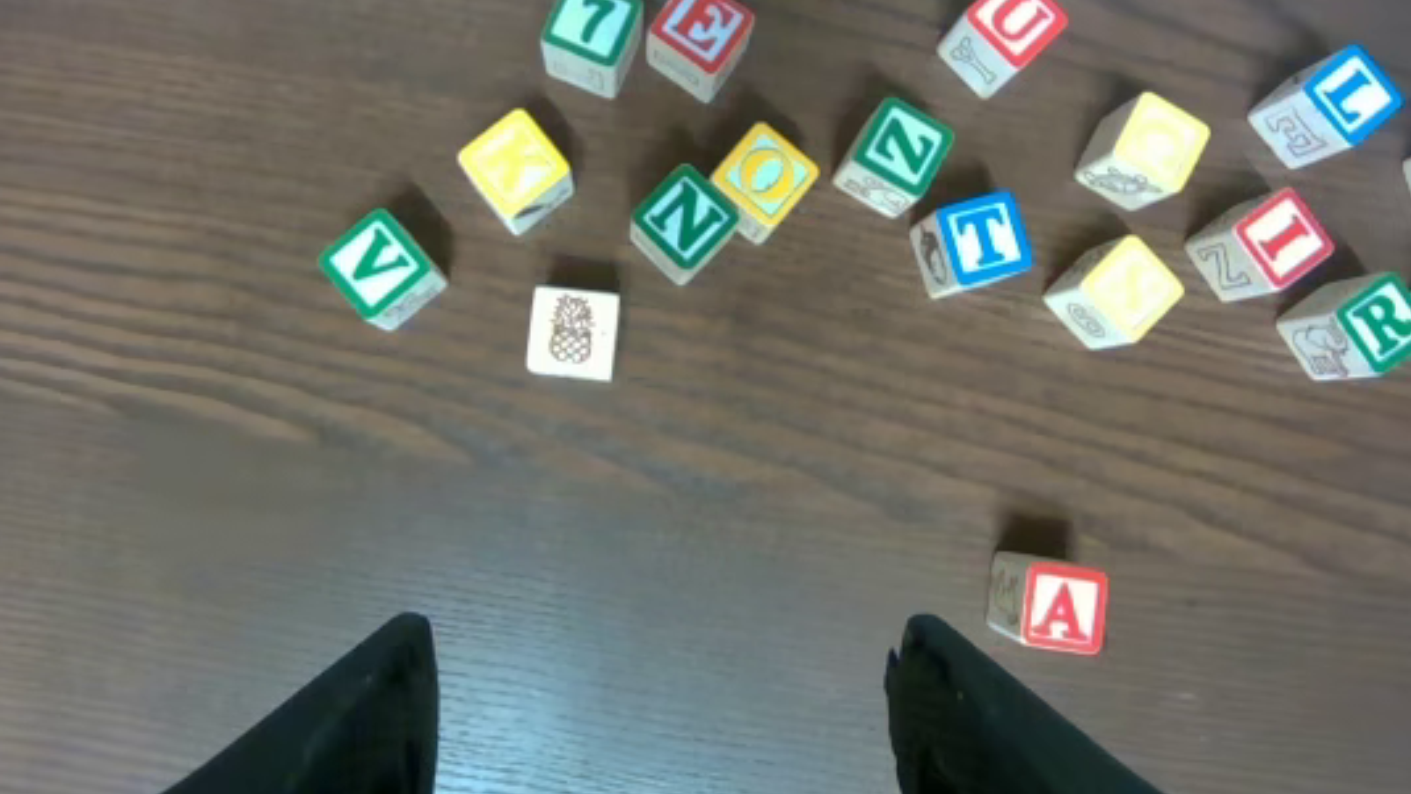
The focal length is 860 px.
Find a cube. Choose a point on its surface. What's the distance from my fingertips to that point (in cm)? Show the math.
Where the fingertips would meet: pixel (647, 665), depth ~ 9.5 cm
Cube: pixel (1333, 101), depth ~ 32.4 cm
Forward = object depth - fingertip depth = 32.4 - 9.5 = 22.9 cm
Right of the fingertips ~ 26.0 cm
Down from the fingertips ~ -13.3 cm
Straight-line distance = sqrt(forward**2 + right**2 + down**2) = sqrt(22.9**2 + 26.0**2 + (-13.3)**2) = 37.1 cm
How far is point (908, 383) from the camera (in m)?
0.339
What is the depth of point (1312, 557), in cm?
34.0
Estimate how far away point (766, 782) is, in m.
0.324
